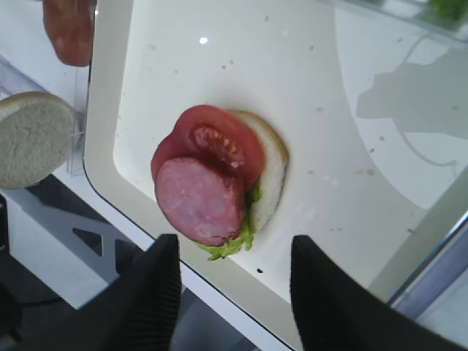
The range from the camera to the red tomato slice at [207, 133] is two hundred fifteen millimetres.
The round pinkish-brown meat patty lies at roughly two hundred twenty-three millimetres from the camera.
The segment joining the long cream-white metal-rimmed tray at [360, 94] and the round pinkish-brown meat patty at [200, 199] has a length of one hundred eleven millimetres.
